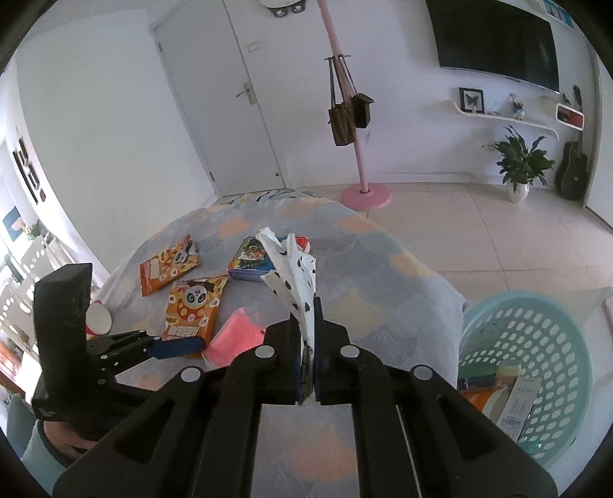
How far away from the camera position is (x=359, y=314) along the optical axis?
0.212 meters

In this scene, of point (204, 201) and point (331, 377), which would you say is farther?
point (204, 201)

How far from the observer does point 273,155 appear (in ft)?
6.152

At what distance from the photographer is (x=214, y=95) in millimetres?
1567

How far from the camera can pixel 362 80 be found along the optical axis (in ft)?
4.093

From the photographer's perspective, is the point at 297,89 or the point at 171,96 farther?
the point at 171,96

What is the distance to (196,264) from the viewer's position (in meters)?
0.310

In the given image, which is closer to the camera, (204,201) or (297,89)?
(297,89)

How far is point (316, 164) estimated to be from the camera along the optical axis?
182.7 centimetres

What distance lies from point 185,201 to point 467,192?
7.823 feet

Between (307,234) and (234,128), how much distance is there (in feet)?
6.177

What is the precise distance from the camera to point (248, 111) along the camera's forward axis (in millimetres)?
1630

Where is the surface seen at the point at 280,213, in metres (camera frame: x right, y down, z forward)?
(-0.039, -0.054, 0.355)

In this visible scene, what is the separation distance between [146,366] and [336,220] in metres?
0.313

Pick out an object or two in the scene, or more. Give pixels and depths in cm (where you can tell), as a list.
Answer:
- pink coat stand [364,192]: 162.9 cm
- potted plant [521,165]
- teal plastic basket [529,368]

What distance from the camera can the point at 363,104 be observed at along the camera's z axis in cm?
116.6

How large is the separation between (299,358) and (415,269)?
0.199 m

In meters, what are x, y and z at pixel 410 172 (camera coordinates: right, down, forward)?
(0.798, -0.585, 1.621)
